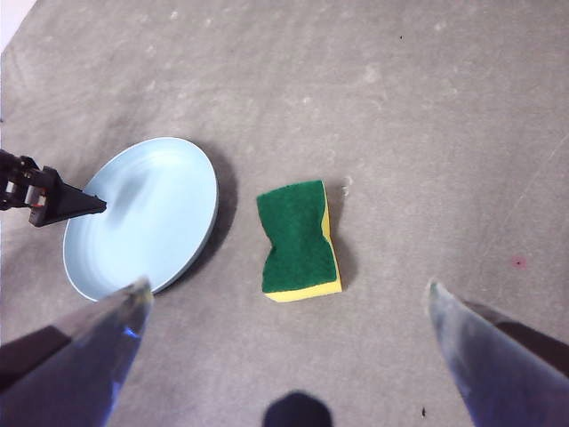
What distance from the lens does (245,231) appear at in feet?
1.356

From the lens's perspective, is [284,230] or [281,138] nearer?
[284,230]

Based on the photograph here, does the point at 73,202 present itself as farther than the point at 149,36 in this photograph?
No

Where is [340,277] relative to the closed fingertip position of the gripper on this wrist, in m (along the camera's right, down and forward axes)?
(0.043, 0.029, 0.232)

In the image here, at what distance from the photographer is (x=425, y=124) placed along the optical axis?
38.8 centimetres

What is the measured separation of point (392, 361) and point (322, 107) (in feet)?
0.891

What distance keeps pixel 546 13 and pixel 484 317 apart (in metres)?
0.414

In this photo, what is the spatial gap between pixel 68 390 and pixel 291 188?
0.298m

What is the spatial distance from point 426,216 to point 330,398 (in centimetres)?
17.1

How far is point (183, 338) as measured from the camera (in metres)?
0.387

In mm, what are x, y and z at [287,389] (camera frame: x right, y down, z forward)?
(-3, 146, 332)

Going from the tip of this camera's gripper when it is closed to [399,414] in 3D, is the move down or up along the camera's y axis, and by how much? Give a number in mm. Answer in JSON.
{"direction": "down", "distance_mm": 119}

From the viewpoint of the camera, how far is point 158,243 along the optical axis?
43.9cm

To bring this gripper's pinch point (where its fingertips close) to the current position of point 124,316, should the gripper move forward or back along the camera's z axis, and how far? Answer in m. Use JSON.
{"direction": "back", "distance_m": 0.020}

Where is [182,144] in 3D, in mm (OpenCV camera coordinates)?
(-126, -78, 464)

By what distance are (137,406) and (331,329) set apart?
0.648ft

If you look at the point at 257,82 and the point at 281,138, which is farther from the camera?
the point at 257,82

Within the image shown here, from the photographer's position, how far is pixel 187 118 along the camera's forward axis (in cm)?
51.9

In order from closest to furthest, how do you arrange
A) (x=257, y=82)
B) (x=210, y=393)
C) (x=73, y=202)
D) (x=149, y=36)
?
(x=210, y=393) → (x=73, y=202) → (x=257, y=82) → (x=149, y=36)

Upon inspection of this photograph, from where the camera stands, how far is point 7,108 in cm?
69.9

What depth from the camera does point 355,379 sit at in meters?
0.316

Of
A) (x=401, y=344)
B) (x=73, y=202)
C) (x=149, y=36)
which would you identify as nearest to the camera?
(x=401, y=344)

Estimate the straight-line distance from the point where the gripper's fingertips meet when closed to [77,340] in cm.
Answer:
5.9

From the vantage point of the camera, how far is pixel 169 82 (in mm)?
565

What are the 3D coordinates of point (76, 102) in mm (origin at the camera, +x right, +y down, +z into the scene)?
(-333, -170, 626)

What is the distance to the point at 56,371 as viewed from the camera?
79 mm

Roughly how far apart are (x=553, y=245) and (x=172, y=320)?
1.115 ft
